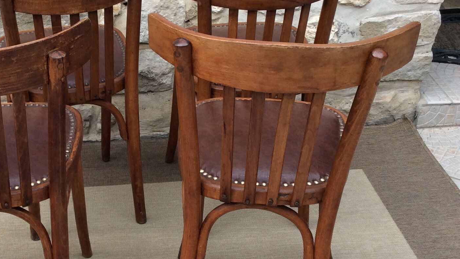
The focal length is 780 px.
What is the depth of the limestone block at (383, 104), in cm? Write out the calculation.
Edges: (325, 103), (419, 92)
Physical size ≈ 35.4 cm
Size in pixels = sqrt((419 - 325)^2 + (103 - 92)^2) = 95 px
Distance = focal length * physical size / size in pixels = 780 * 35.4 / 95 = 290.7 cm
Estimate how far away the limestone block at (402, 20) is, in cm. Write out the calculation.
Edges: (360, 22), (438, 28)
Physical size ≈ 26.5 cm
Size in pixels = sqrt((438 - 360)^2 + (28 - 22)^2) = 78 px
Distance = focal length * physical size / size in pixels = 780 * 26.5 / 78 = 265.0 cm
